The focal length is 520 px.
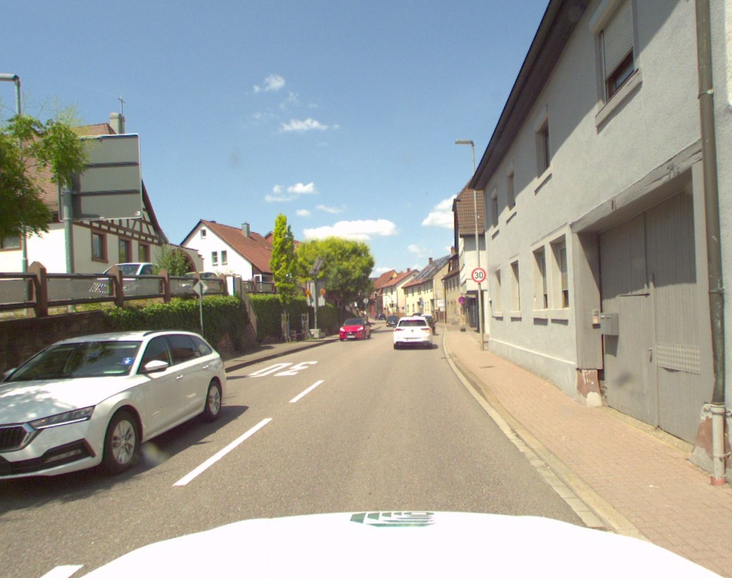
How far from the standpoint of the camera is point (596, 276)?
327 inches

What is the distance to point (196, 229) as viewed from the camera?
50947 mm

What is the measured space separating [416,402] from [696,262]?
17.7ft

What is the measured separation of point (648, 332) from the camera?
21.5ft

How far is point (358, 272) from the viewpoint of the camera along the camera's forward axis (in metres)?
45.3

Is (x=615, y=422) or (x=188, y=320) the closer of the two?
(x=615, y=422)

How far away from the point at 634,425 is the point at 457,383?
5.09m

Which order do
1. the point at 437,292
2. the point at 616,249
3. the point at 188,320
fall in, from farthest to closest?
the point at 437,292
the point at 188,320
the point at 616,249

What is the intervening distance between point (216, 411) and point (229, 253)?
4288cm

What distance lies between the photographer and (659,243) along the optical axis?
624cm

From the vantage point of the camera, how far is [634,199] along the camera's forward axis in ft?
20.1

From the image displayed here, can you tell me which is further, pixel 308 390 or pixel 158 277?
pixel 158 277

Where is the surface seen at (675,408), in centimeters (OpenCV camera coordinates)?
(367, 141, 591)

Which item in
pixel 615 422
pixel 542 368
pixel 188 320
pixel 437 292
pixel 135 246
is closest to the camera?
pixel 615 422

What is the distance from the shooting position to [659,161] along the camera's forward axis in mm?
5449

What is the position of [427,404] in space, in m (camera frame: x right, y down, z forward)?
(1.09, 2.01, 8.94)

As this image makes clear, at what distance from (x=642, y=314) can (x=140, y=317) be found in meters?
12.1

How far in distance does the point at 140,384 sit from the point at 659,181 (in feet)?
20.2

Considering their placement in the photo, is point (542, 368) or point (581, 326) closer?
point (581, 326)

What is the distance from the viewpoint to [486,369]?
41.7 ft

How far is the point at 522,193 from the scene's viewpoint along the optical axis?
12.2 meters

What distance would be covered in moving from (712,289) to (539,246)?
6576 millimetres

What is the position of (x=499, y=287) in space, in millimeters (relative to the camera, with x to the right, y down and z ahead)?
(4373, -31, 16655)
